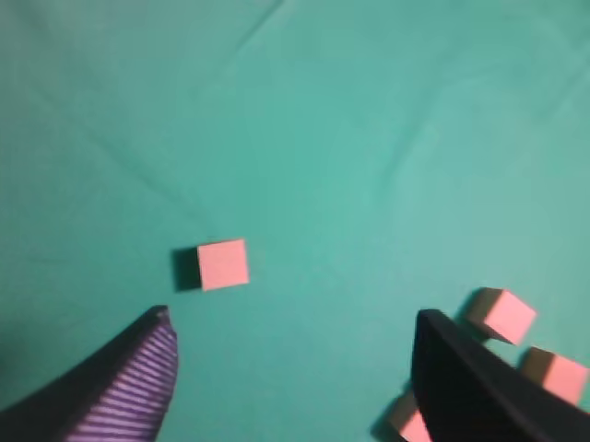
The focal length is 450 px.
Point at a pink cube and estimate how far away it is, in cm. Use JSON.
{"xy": [222, 260], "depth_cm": 31.4}
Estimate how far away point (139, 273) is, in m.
0.332
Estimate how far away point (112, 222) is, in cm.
33.2
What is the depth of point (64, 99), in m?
0.336
